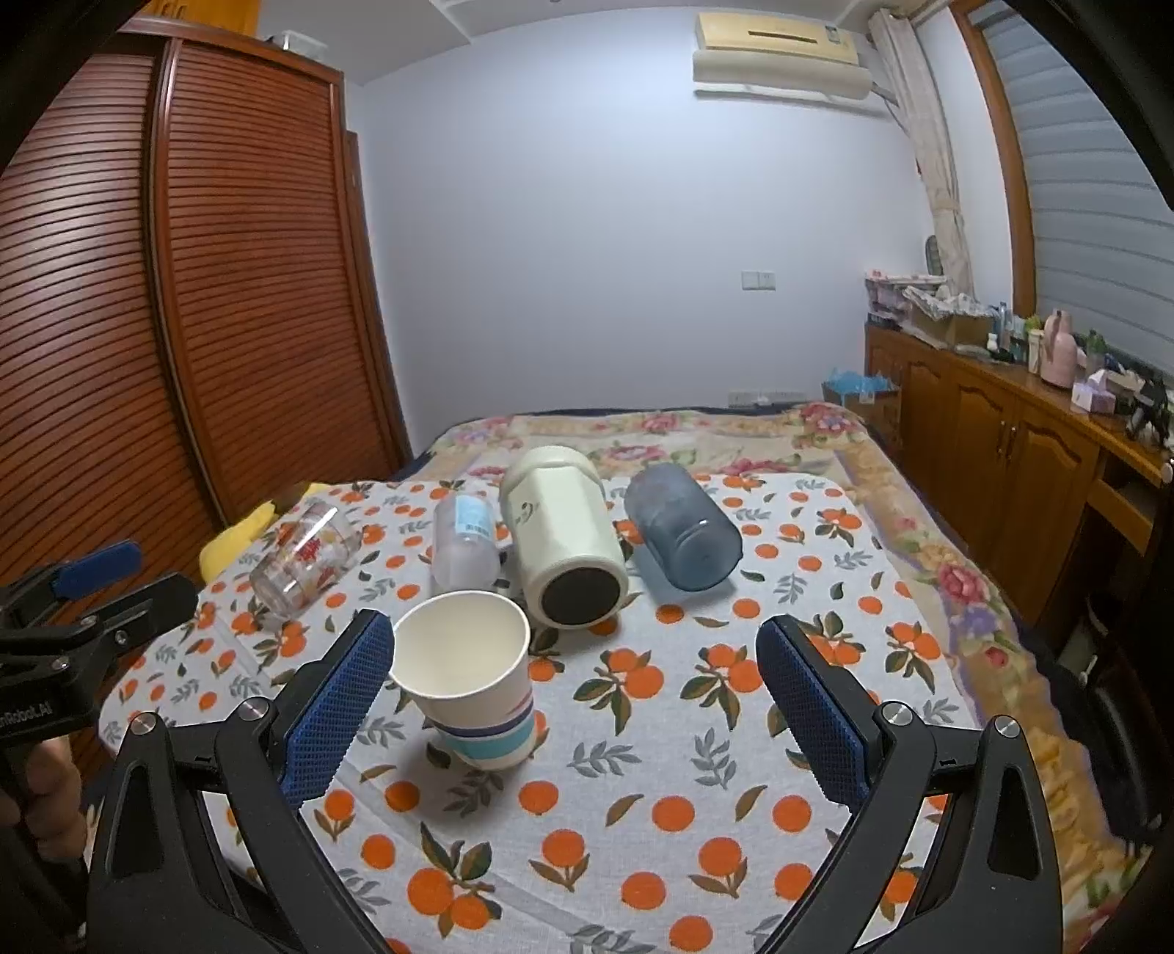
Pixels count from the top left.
Quick check: how far is the paper cup near (462, 643) from the blue tumbler near (687, 531)?
[A] 3 inches
[B] 7 inches
=> [B] 7 inches
For the blue tumbler, is its width over 1.1 inches?
[A] Yes
[B] No
=> [A] Yes
